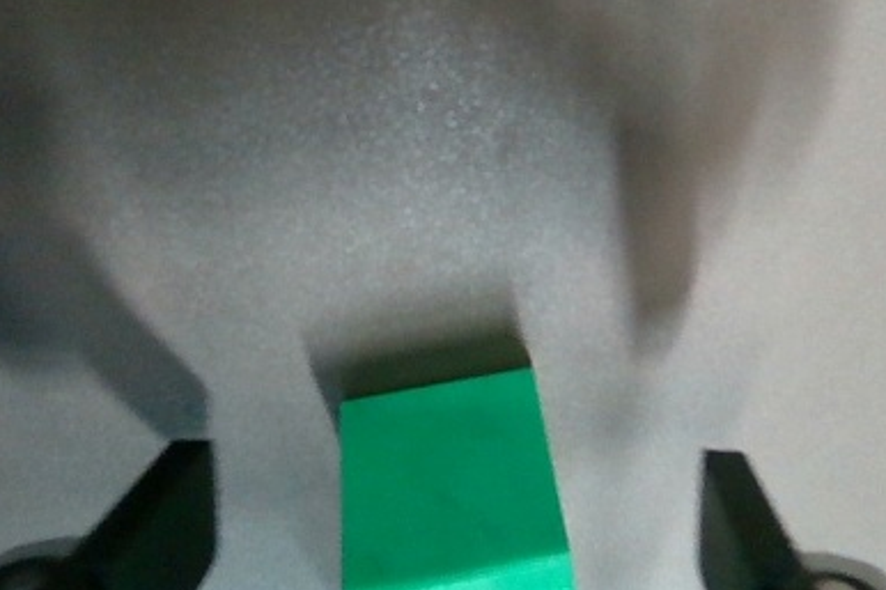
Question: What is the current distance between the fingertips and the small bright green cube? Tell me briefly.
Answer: Approximately 4 cm.

